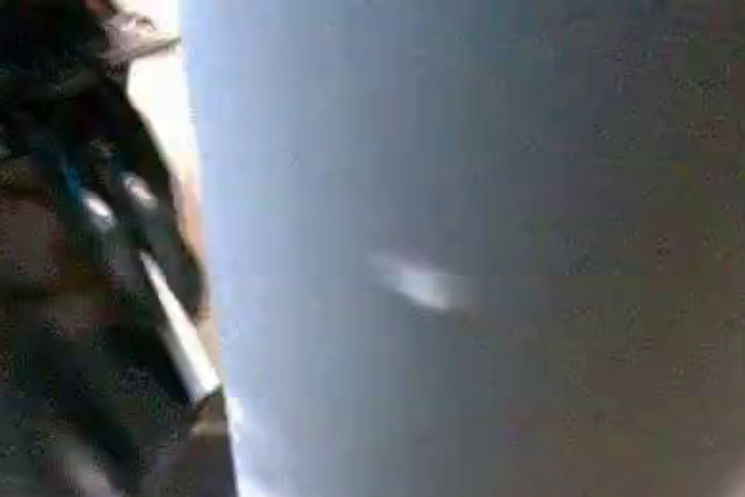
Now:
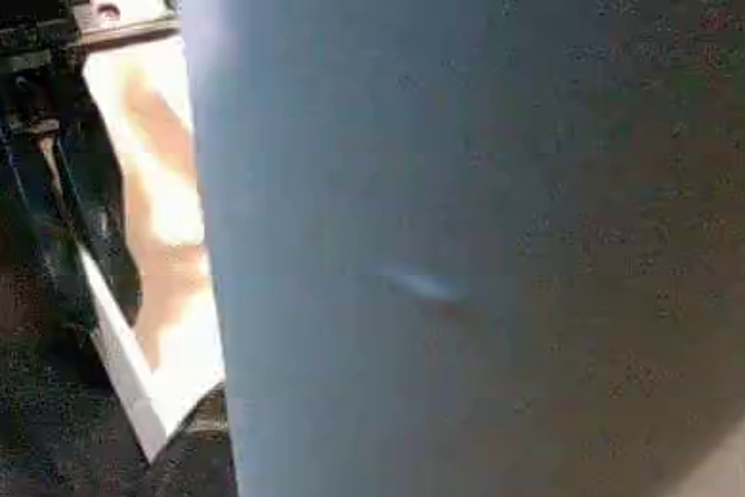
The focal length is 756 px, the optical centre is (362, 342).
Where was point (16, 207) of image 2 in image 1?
[93, 233]
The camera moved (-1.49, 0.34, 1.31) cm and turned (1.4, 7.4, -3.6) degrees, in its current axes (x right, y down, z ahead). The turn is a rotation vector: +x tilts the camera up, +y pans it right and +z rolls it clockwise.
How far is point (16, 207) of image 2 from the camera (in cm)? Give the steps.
Same point in image 1: (93, 233)
Lens distortion: small
Corrected for the turn = (93, 233) rotated by (-1.4, -7.4, 3.6) degrees = (-14, 225)
Disparity in x = -14 - 16 = -30 px
Pixels from centre = -14 - 362 = -376 px
Depth = (focal length · move right - pixels from centre · move ahead) / disparity = (756 · (-1.49) - (-376) · 1.31) / (-30) = (-1126.44 - (-492.56)) / (-30) = -633.88 / (-30) = 21.1 cm
